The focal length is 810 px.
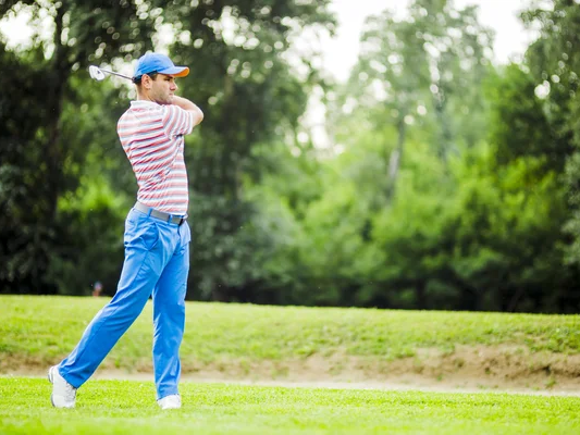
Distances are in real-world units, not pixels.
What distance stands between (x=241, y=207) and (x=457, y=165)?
14942 mm

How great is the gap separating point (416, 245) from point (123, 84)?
1435 cm

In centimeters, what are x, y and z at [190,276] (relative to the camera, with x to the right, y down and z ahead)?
(-333, 199, 2729)

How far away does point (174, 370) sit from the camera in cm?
612

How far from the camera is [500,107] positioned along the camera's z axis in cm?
3606

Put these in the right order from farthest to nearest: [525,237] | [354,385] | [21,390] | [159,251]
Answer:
[525,237] → [354,385] → [21,390] → [159,251]

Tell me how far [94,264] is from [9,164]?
6206 millimetres

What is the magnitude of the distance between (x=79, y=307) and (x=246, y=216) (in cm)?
1460

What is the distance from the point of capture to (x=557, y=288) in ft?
104

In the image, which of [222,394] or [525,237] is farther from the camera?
[525,237]

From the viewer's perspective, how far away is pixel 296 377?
10.6m

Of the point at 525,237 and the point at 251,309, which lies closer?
the point at 251,309

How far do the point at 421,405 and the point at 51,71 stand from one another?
780 inches

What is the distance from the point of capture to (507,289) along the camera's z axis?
108 ft

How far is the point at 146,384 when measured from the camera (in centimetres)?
834

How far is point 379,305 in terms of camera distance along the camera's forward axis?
3477 cm

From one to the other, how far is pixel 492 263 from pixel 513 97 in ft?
27.0

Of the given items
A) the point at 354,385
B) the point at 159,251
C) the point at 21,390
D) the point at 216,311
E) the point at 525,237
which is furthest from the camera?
the point at 525,237

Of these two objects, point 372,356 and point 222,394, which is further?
point 372,356

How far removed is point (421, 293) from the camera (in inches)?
1333

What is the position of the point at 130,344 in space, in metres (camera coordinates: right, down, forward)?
(-2.22, 1.76, 11.28)

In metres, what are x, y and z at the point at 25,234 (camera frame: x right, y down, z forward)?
(-7.80, 0.50, 23.95)

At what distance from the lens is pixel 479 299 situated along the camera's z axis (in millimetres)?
33141
